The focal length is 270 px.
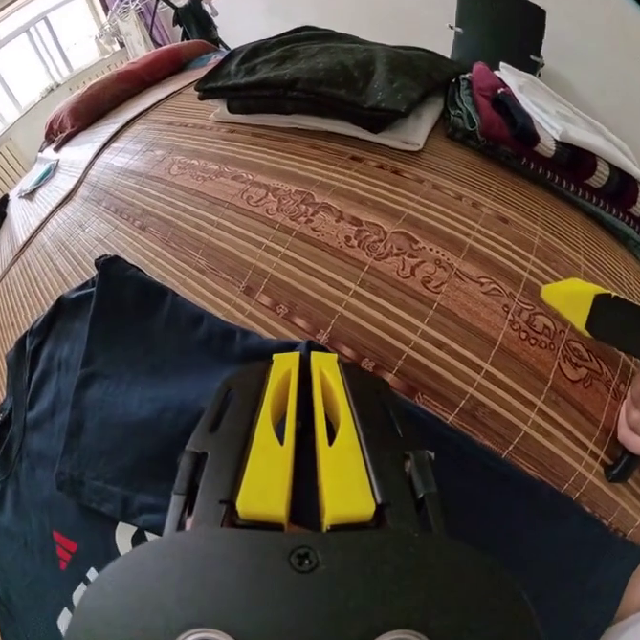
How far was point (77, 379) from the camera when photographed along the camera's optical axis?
0.221 metres

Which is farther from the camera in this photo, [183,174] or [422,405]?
[183,174]

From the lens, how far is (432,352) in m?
0.215

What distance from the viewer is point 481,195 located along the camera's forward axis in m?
0.267

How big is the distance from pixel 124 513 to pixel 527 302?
41.8 centimetres

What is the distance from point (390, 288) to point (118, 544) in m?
0.352

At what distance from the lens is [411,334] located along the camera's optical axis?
8.75 inches

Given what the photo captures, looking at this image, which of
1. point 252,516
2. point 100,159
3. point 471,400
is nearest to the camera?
point 252,516

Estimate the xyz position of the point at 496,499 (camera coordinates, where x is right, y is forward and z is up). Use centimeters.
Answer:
(14.9, 16.3, -14.1)

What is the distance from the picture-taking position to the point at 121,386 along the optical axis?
0.218m

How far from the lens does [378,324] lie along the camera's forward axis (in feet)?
0.757

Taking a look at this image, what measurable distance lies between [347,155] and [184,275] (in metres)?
0.246

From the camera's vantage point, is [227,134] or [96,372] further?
[227,134]

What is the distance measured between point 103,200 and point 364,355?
20.43 inches

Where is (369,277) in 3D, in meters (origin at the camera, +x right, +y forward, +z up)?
(0.045, 0.241, 0.038)

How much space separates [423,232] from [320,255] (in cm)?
10.3

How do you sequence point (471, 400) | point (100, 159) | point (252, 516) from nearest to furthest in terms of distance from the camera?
point (252, 516), point (471, 400), point (100, 159)

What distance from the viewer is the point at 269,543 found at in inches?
1.70

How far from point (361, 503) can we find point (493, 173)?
1.354ft

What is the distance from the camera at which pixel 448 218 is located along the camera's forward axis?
0.252 meters

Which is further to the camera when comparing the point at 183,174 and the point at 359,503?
the point at 183,174

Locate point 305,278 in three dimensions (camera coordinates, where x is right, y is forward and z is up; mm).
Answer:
(-13, 255, 39)

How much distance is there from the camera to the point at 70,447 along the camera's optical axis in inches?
7.31
